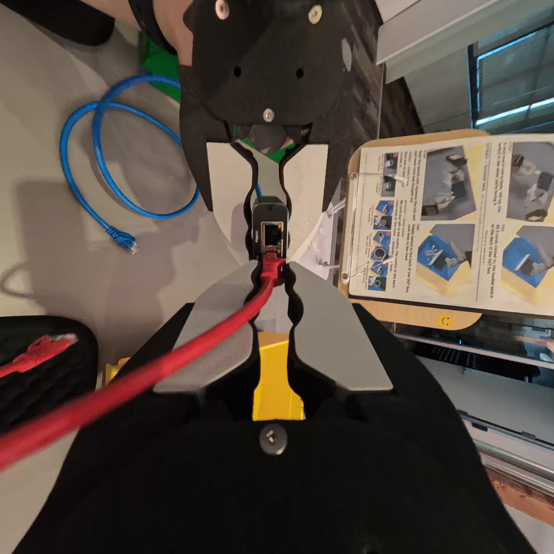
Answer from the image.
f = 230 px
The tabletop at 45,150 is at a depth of 23.6 centimetres.
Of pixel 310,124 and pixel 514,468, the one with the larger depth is pixel 514,468.
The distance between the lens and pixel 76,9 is 23.0 centimetres.
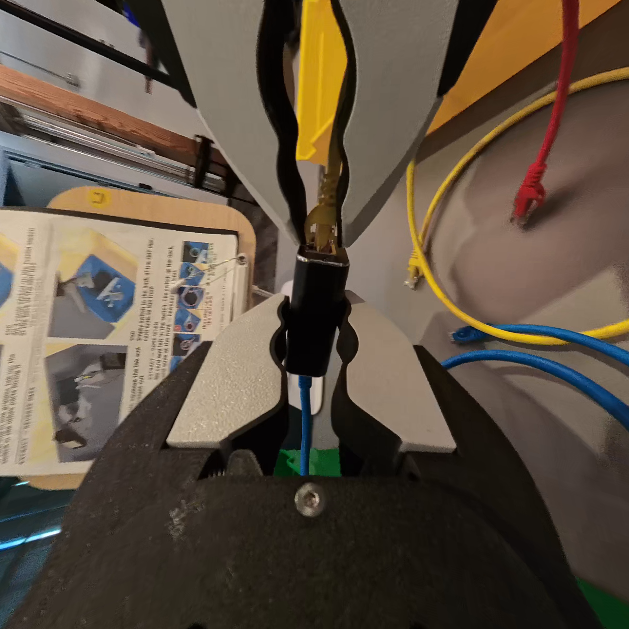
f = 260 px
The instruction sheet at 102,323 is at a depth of 30.1 centimetres.
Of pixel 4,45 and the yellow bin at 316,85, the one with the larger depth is pixel 4,45.
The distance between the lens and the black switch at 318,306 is 11.0 centimetres.
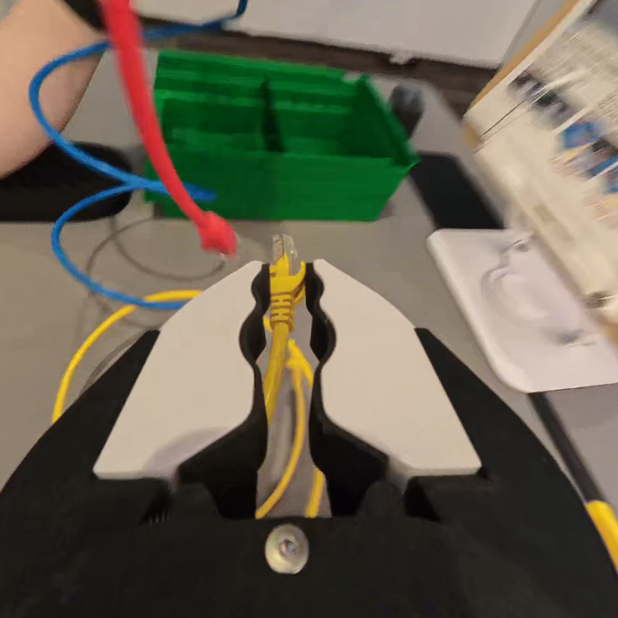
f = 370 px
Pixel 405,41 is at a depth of 275.1 centimetres.
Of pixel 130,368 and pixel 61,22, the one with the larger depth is pixel 61,22.
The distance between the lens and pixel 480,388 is 8.2 centimetres.
